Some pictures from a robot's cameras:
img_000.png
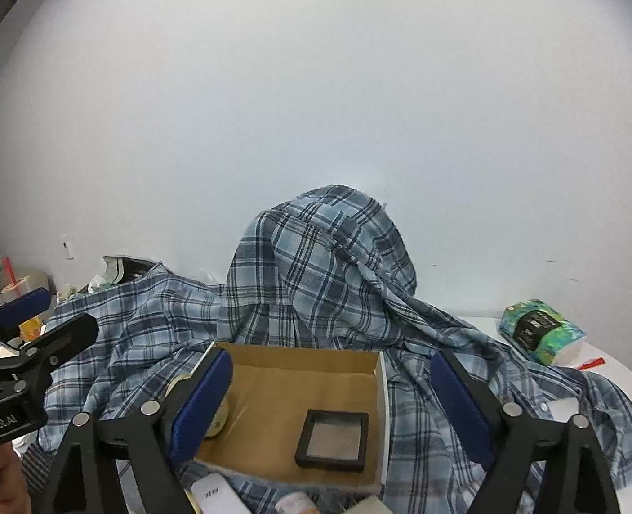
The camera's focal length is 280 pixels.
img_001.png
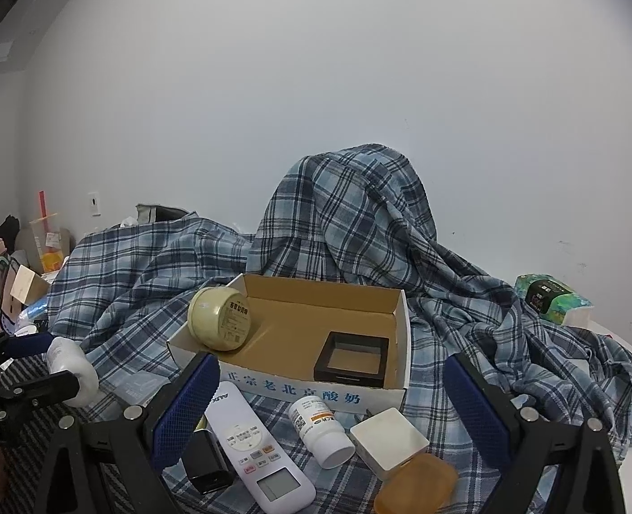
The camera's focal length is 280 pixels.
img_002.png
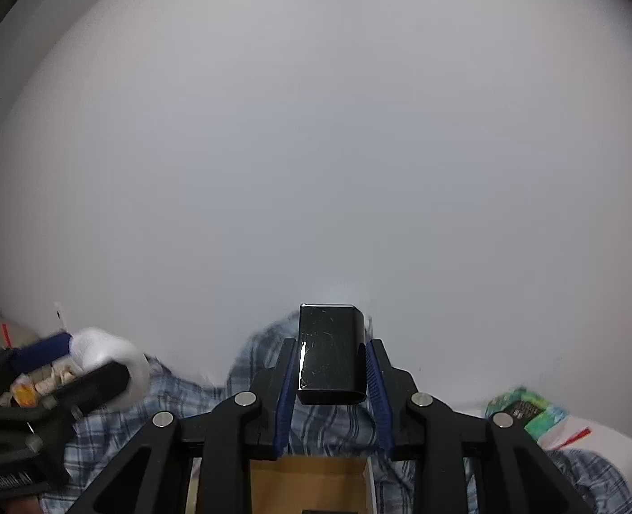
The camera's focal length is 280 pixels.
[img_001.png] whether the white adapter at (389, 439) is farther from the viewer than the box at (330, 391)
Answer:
Nope
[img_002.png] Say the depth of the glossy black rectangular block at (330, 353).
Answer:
Approx. 109 millimetres
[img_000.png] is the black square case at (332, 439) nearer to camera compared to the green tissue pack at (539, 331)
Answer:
Yep
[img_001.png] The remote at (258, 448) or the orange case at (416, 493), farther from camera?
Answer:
The remote
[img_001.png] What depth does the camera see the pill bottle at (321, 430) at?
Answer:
Approx. 173 millimetres
